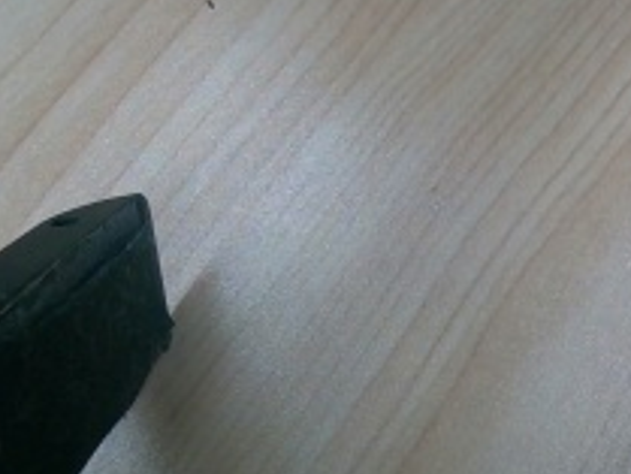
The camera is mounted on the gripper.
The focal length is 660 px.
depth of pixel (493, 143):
4.1 in
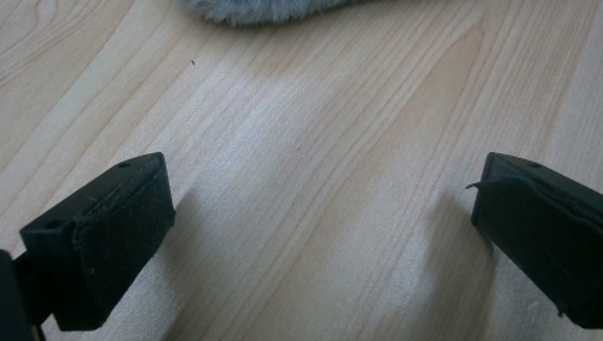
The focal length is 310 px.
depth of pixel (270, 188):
3.9 in
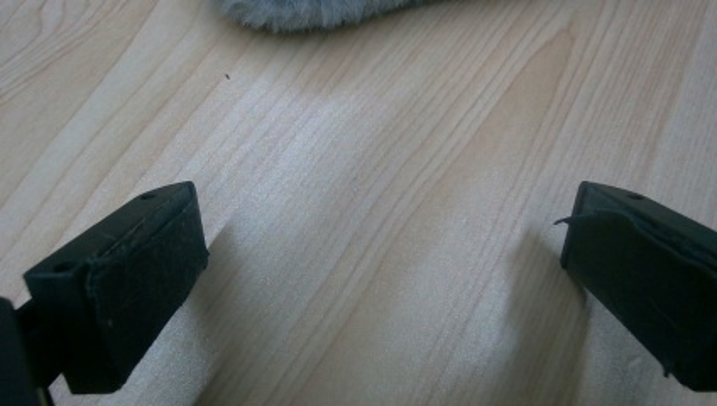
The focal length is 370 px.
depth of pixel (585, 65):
4.7 in
